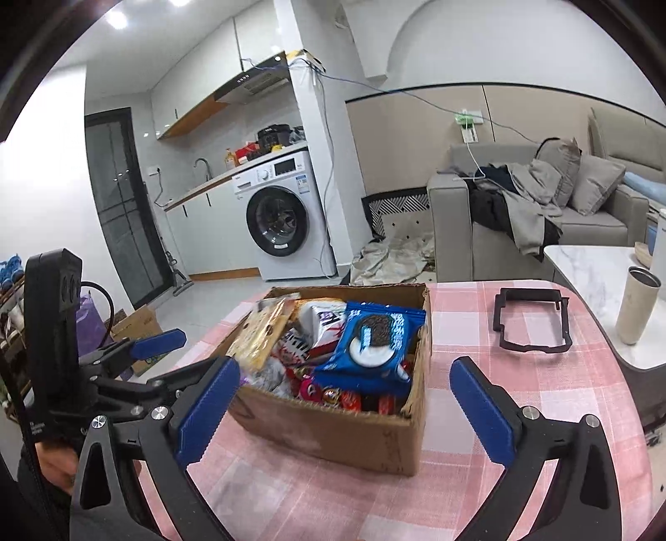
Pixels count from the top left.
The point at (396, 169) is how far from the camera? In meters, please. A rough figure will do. around 1.93 m
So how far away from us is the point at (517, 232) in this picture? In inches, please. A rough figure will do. around 39 in
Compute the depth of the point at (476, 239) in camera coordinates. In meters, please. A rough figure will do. around 1.15 m
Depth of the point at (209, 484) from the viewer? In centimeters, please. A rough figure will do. around 18 cm
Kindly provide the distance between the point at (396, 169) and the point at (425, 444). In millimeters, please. around 2089 mm
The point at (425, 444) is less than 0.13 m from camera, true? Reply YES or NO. NO
